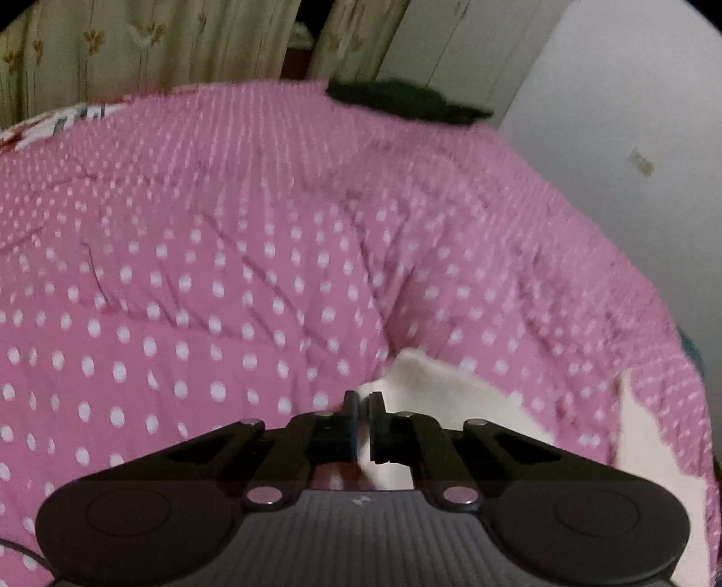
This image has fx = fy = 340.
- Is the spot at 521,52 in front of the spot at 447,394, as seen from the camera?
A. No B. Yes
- A. No
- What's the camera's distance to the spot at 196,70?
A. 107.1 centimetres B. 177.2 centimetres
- A. 107.1 centimetres
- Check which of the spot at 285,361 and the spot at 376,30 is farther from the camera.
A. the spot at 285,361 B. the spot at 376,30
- B. the spot at 376,30
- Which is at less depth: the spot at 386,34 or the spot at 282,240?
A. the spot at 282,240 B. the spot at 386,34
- A. the spot at 282,240
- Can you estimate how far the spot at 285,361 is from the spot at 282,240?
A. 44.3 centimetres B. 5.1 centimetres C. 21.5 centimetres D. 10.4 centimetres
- D. 10.4 centimetres
